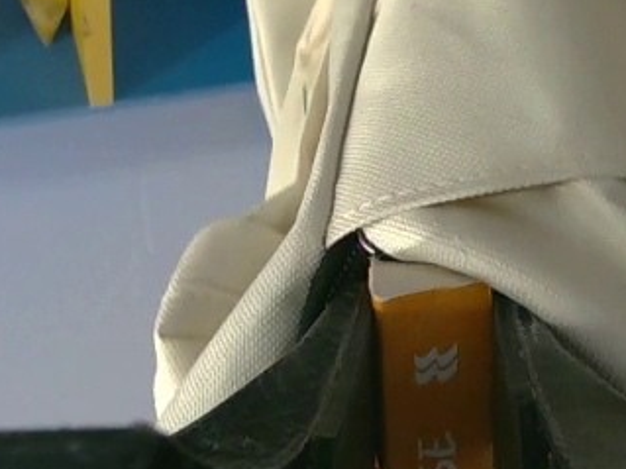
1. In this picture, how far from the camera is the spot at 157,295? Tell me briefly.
About 61.7 cm from the camera.
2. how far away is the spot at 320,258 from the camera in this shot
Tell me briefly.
Approximately 14.2 cm.
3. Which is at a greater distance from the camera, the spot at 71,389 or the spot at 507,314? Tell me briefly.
That's the spot at 71,389.
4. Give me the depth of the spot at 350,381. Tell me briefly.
Roughly 10.0 cm from the viewpoint.
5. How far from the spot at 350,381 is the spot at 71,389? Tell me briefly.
Best guess: 53.5 cm.
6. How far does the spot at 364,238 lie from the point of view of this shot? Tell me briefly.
Maybe 13.8 cm.
